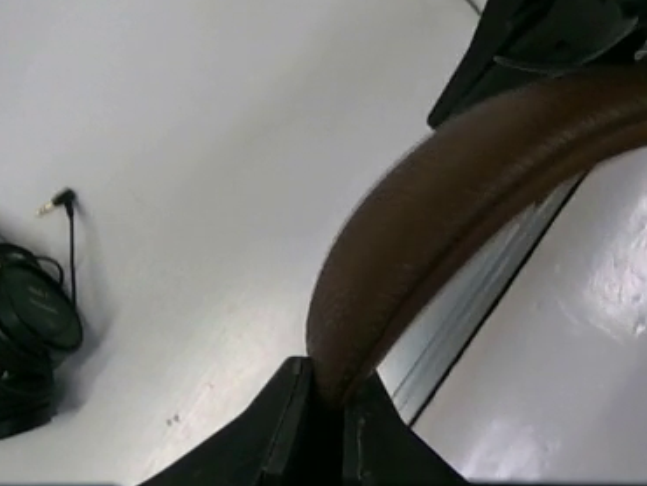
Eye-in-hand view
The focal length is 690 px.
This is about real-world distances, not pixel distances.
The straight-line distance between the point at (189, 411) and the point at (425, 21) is twelve inches.
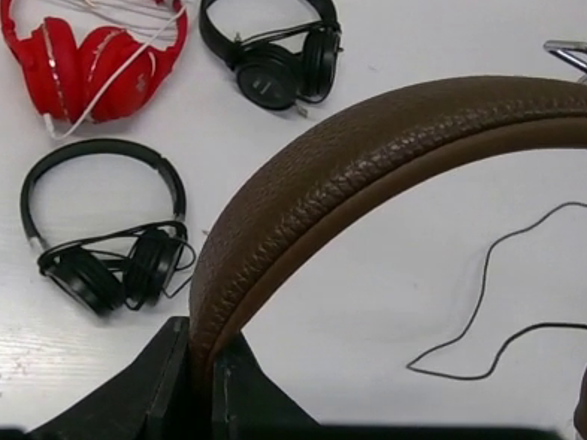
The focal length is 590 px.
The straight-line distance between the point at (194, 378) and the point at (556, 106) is three inches.
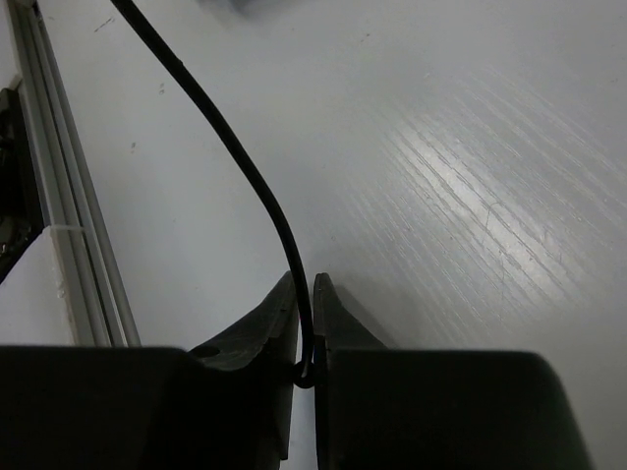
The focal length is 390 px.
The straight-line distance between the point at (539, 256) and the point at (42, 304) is eleven inches.
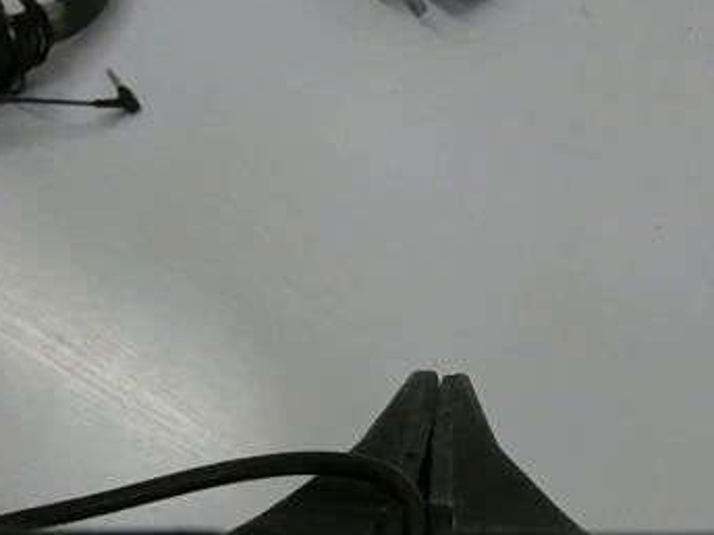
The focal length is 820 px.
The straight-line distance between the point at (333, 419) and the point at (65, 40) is ten inches.
